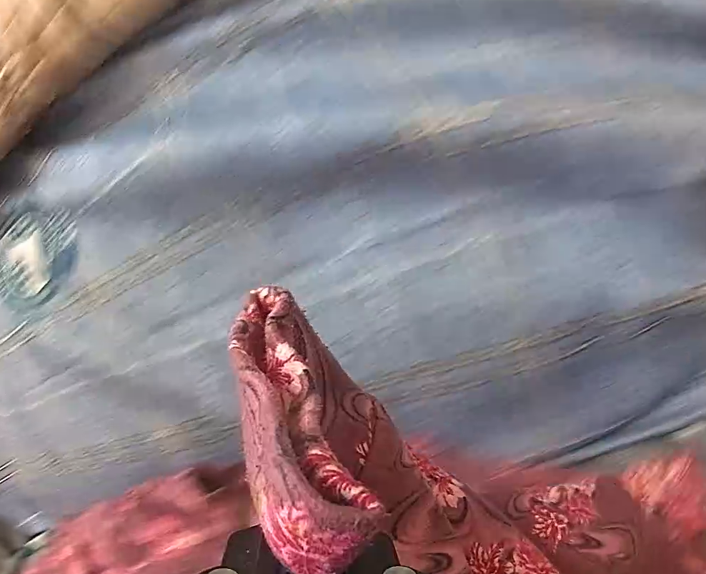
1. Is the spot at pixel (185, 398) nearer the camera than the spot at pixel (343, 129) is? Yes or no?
No
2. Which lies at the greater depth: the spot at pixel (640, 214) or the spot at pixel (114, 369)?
The spot at pixel (114, 369)
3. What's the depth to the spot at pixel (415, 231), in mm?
About 255 mm
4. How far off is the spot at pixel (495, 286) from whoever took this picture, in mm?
About 247 mm
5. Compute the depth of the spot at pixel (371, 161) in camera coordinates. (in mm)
About 249 mm
